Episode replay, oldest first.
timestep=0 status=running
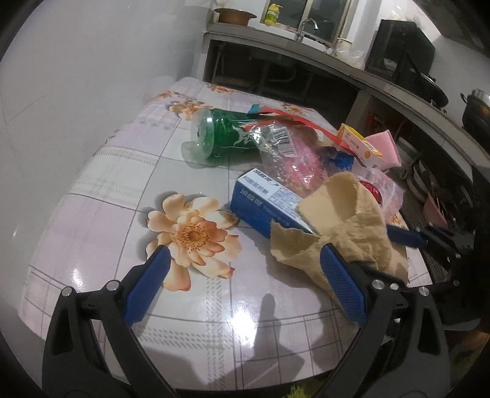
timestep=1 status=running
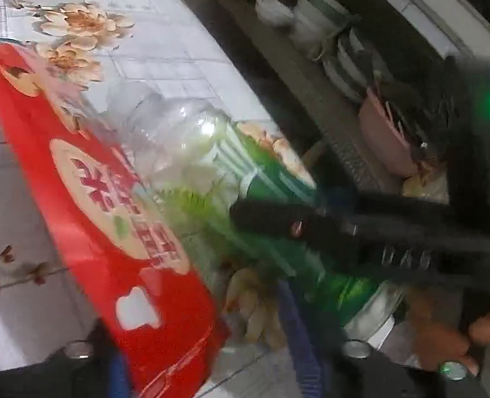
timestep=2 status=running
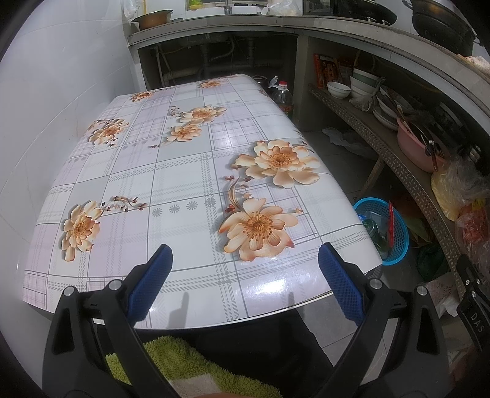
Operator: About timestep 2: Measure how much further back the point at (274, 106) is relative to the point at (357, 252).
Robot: The gap is 250 mm.
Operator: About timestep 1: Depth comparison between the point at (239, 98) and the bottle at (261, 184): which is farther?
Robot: The point at (239, 98) is the farther one.
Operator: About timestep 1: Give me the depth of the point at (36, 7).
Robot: Around 266 mm.
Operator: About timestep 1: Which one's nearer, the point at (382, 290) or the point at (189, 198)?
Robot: The point at (382, 290) is the nearer one.
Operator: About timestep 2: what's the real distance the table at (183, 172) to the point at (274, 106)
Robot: About 296 mm apart.
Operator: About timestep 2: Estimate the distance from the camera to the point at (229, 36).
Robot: Close to 910 mm.
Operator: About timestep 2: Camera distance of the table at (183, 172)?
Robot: 279 mm from the camera.
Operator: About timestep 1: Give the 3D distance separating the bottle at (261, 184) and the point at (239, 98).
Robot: About 210 mm.
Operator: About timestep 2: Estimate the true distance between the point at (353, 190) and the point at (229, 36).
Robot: About 1220 mm apart.
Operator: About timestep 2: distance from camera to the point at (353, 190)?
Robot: Depth: 850 mm.
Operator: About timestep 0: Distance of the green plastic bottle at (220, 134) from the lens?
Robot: 226 mm or so.
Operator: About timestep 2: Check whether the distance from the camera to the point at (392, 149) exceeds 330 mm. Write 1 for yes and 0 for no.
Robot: 1
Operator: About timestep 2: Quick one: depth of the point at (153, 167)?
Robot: I'd estimate 287 mm.
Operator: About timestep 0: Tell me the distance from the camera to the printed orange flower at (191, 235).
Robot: Maybe 172 mm.
